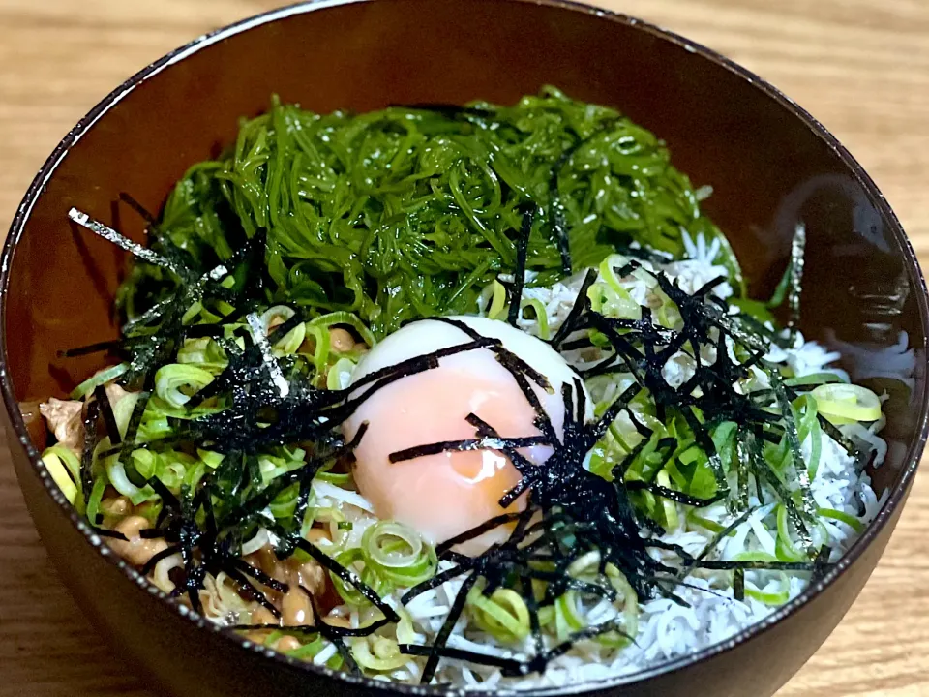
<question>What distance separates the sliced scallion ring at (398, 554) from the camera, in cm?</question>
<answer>22.8 cm</answer>
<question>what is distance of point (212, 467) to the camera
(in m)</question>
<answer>0.231 m</answer>
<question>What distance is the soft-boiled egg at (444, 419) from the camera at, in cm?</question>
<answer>23.4 cm</answer>
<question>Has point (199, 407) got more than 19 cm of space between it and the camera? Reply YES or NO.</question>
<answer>YES</answer>
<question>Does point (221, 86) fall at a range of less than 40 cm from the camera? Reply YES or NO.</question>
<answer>YES</answer>
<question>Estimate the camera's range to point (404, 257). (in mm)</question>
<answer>263 mm</answer>
